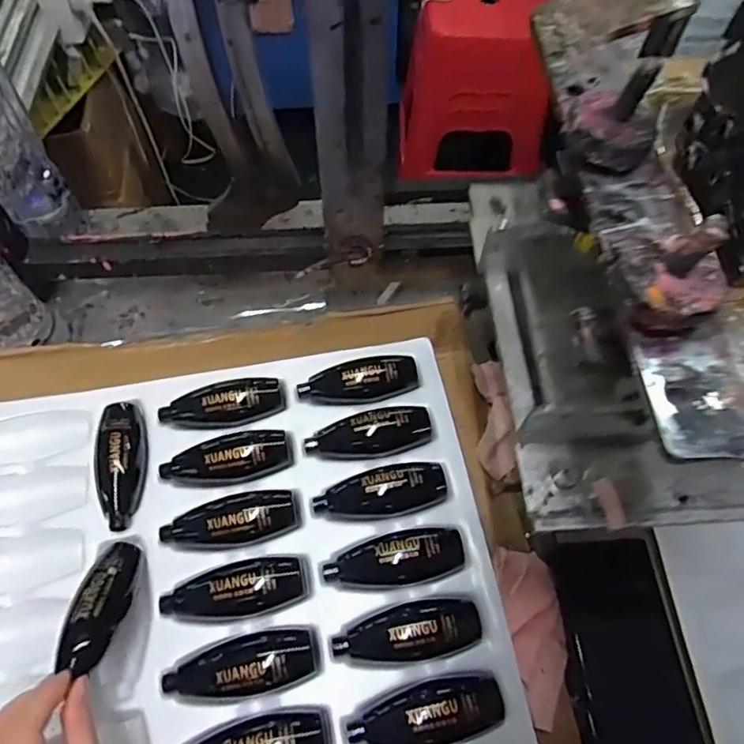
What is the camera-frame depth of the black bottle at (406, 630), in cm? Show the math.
Edges: (331, 648), (480, 619)
True size across the line of sight ≈ 10.2 cm
Apparent size = √((480 - 331)² + (648 - 619)²) = 152 px
Focal length ≈ 580 px
Distance from the camera = focal length × true size / apparent size = 580 × 10.2 / 152 = 38.9 cm
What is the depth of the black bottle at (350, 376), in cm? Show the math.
Edges: (296, 390), (418, 373)
True size across the line of sight ≈ 10.3 cm
Apparent size = √((418 - 296)² + (390 - 373)²) = 123 px
Distance from the camera = focal length × true size / apparent size = 580 × 10.3 / 123 = 48.6 cm
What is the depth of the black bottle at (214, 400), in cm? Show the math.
Edges: (157, 417), (286, 394)
True size across the line of sight ≈ 10.7 cm
Apparent size = √((286 - 157)² + (417 - 394)²) = 131 px
Distance from the camera = focal length × true size / apparent size = 580 × 10.7 / 131 = 47.4 cm
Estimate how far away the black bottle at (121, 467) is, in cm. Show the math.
Edges: (121, 402), (121, 532)
True size across the line of sight ≈ 10.1 cm
Apparent size = 532 - 402 = 130 px
Distance from the camera = focal length × true size / apparent size = 580 × 10.1 / 130 = 45.1 cm
